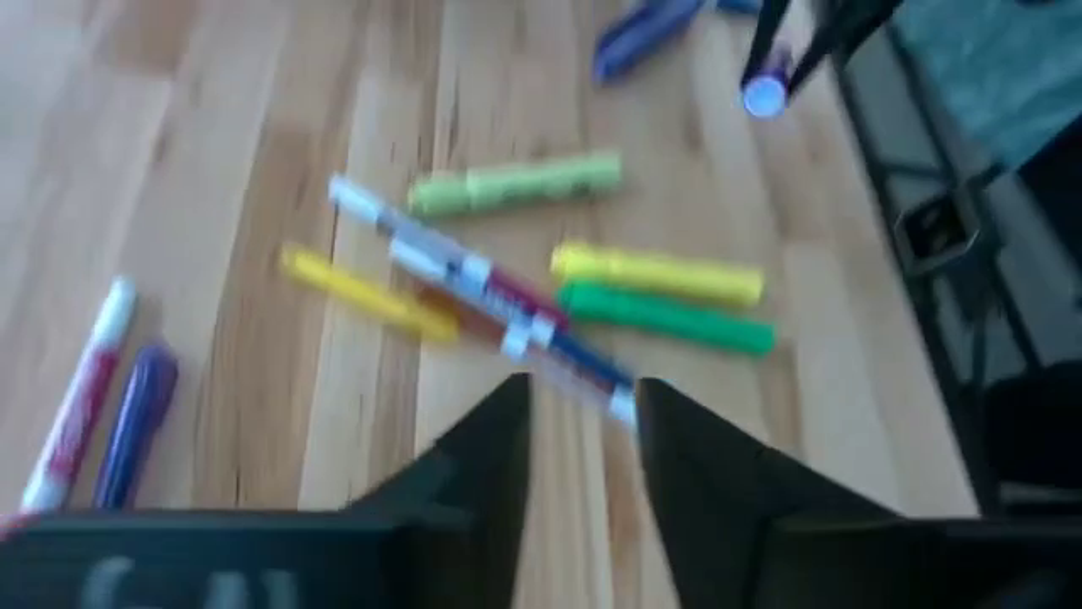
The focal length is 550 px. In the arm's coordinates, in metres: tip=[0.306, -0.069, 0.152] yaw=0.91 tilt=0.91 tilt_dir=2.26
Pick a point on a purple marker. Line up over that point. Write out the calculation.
Purple marker: at (153, 381)
Going straight down, the gripper lands at: (473, 524)
Gap right in the picture ≈ -0.132 m
Gap up in the picture ≈ 0.044 m
Picture right, in the arm's axes = (cos(yaw), sin(yaw)) = (cos(0.91), sin(0.91)) = (0.614, 0.790)
Picture up, in the arm's axes = (-sin(yaw), cos(yaw)) = (-0.790, 0.614)
Move = gap right × picture right + gap up × picture up = -0.132 × (0.614, 0.790) + 0.044 × (-0.790, 0.614) = (-0.116, -0.077) m
Goal = tip + move = (0.306, -0.069) + (-0.116, -0.077) = (0.190, -0.146) m
Distance to move = √((-0.116)² + (-0.077)²) = 0.139 m
Lined up before moving (within 0.02 m)? 0.139 ≥ 0.02, so no
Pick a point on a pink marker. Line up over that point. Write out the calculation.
Pink marker: at (54, 474)
Going straight down, the gripper lands at: (473, 524)
Gap right in the picture ≈ -0.150 m
Gap up in the picture ≈ 0.007 m
Picture right, in the arm's axes = (cos(yaw), sin(yaw)) = (cos(0.91), sin(0.91)) = (0.614, 0.790)
Picture up, in the arm's axes = (-sin(yaw), cos(yaw)) = (-0.790, 0.614)
Move = gap right × picture right + gap up × picture up = -0.150 × (0.614, 0.790) + 0.007 × (-0.790, 0.614) = (-0.098, -0.114) m
Goal = tip + move = (0.306, -0.069) + (-0.098, -0.114) = (0.208, -0.183) m
Distance to move = √((-0.098)² + (-0.114)²) = 0.150 m
Lined up before moving (within 0.02 m)? 0.150 ≥ 0.02, so no
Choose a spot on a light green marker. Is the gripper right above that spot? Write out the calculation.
Light green marker: at (475, 192)
Going straight down, the gripper lands at: (473, 524)
Gap right in the picture ≈ -0.014 m
Gap up in the picture ≈ 0.159 m
Picture right, in the arm's axes = (cos(yaw), sin(yaw)) = (cos(0.91), sin(0.91)) = (0.614, 0.790)
Picture up, in the arm's axes = (-sin(yaw), cos(yaw)) = (-0.790, 0.614)
Move = gap right × picture right + gap up × picture up = -0.014 × (0.614, 0.790) + 0.159 × (-0.790, 0.614) = (-0.134, 0.087) m
Goal = tip + move = (0.306, -0.069) + (-0.134, 0.087) = (0.172, 0.018) m
Distance to move = √((-0.134)² + 0.087²) = 0.160 m
Lined up (within 0.02 m)? 0.160 ≥ 0.02, so no
